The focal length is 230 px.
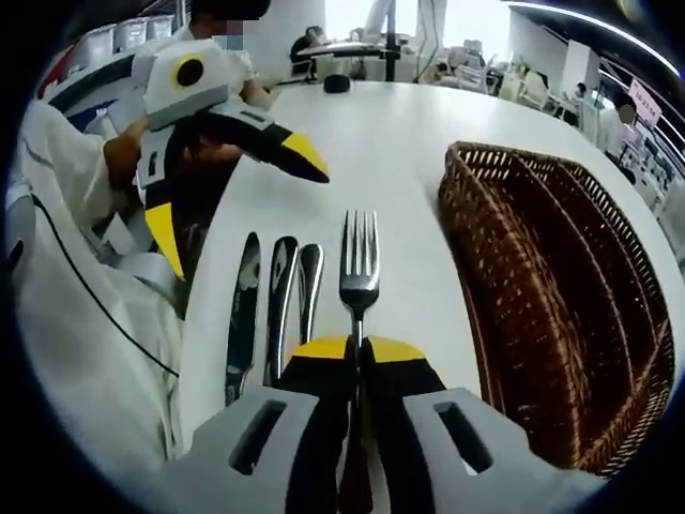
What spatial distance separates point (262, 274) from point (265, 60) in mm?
3277

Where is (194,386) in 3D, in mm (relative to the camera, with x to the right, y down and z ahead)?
(-102, 94, 94)

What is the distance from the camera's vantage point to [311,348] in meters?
0.093

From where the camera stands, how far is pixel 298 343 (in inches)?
4.69

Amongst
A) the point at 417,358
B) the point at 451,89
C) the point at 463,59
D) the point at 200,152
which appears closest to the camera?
the point at 417,358

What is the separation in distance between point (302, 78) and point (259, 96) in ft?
7.872

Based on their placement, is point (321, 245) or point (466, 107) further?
point (466, 107)

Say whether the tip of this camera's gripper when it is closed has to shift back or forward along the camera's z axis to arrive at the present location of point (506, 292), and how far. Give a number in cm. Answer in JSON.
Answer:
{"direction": "back", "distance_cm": 2.3}

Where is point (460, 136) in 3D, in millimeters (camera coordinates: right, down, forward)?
(162, -156, 294)

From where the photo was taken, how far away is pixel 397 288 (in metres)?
0.142

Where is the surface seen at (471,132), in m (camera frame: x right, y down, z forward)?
(0.194, -0.176, 0.310)

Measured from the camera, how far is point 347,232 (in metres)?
0.171

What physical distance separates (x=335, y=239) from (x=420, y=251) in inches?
2.48

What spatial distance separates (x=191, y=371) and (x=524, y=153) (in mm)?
344

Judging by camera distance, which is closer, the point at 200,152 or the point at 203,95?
the point at 203,95

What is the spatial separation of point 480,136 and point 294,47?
3043 millimetres

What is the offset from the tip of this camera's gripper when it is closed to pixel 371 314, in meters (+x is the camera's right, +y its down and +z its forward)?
(-0.001, -0.010, 0.004)

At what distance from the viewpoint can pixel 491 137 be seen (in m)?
0.304

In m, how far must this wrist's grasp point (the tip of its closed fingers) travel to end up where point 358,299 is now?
0.022

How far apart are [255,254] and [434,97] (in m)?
0.517

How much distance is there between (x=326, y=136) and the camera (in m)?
0.283

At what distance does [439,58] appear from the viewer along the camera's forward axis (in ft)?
7.194

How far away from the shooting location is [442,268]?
0.151 m

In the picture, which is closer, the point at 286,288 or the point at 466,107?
the point at 286,288

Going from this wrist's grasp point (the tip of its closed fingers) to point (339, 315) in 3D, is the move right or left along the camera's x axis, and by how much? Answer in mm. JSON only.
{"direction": "left", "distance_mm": 20}

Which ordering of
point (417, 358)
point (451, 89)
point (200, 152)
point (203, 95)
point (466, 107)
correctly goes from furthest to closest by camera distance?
point (451, 89) > point (466, 107) > point (200, 152) > point (203, 95) > point (417, 358)

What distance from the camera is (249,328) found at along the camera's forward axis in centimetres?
12.3
